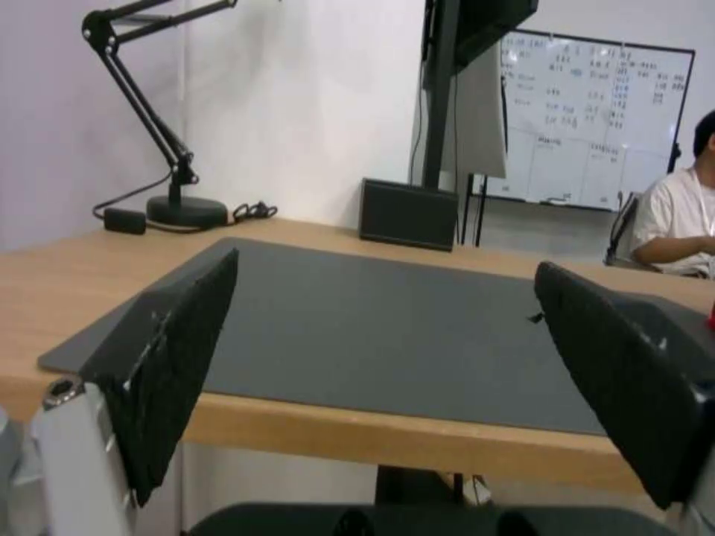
(1) How far does the camera sit from point <702, 403>?
Solution: 2.7 in
(2) From the viewpoint of this shot, is point <333, 278> under 40 in away?
Solution: yes
(3) Which sits closer to the camera, point <284, 333> or point <604, 29>, in this frame?
Solution: point <284, 333>
(4) What's the distance from my viewpoint to point <523, 103>?
Solution: 110.8 in
(5) Measure point <355, 386> to point <306, 347>, straight line.
Solution: 2.5 in
(6) Estimate the camera's range to point <306, 347>.
Solution: 13.1 in
(7) How far does point <333, 278> sit from point <284, 333>?
Solution: 6.4 in
